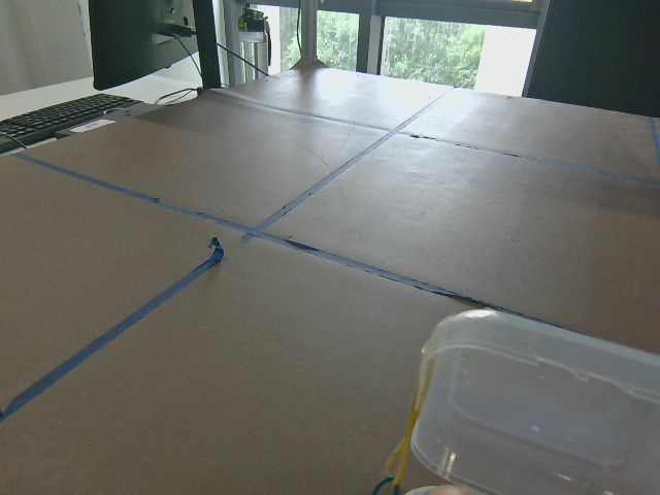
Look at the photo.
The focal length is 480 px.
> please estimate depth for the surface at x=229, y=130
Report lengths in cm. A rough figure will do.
78 cm, roughly.
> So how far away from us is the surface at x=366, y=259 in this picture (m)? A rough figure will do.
Roughly 0.46 m from the viewpoint.
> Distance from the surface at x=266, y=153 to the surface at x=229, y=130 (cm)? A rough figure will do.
Somewhere around 12 cm.
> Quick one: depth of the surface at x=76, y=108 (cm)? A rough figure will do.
It's about 110 cm away.
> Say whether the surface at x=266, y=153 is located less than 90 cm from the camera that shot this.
yes
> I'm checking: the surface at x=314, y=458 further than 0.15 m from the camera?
yes
